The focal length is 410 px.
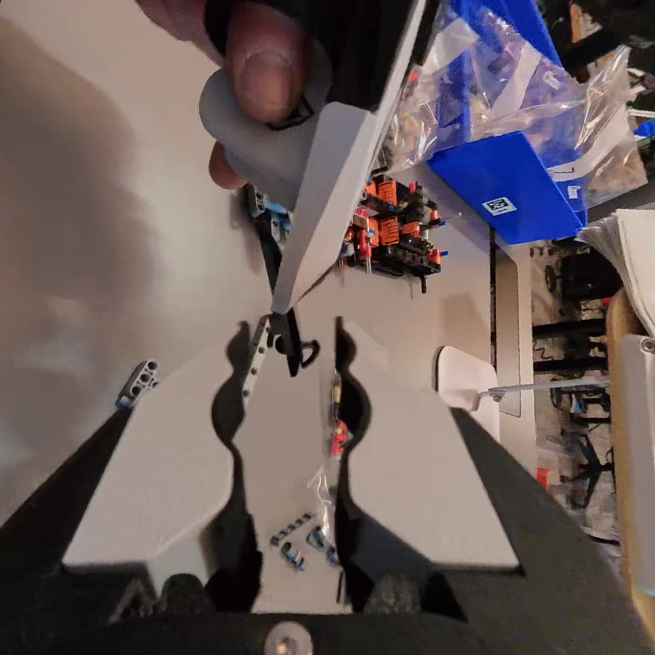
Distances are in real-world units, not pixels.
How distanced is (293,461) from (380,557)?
23.5cm

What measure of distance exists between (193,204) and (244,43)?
15.5cm

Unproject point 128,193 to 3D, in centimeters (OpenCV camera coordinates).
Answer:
(-11.4, -7.4, 23.0)

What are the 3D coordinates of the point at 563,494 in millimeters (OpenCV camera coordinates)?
(1849, 1355, 3344)

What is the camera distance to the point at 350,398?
96 millimetres

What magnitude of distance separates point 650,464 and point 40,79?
491mm

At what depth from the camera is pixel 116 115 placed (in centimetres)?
23.2

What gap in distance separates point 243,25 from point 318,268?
69mm

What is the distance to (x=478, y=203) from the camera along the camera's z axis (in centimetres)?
59.6

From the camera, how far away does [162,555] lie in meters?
0.06

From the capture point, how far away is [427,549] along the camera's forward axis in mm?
63

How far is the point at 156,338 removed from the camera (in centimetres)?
22.7

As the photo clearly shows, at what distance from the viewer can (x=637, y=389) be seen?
37.5cm

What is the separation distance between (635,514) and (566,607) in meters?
0.39

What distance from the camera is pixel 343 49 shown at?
126mm

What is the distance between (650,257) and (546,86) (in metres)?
0.34

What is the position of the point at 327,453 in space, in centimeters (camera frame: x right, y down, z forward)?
(-0.2, 10.1, 31.8)

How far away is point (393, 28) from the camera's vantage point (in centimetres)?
11.4
